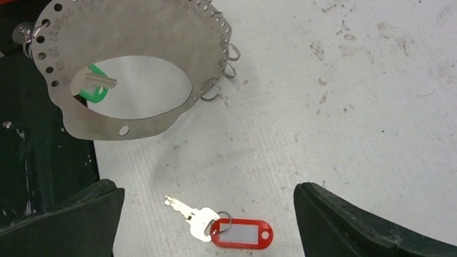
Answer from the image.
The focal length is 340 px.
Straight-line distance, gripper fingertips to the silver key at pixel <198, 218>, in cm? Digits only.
13
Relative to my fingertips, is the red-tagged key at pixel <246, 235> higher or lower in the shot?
lower
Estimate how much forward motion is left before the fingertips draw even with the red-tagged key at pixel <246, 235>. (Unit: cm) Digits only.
3
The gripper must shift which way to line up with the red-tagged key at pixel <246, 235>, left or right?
right
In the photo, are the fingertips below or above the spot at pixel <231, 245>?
above
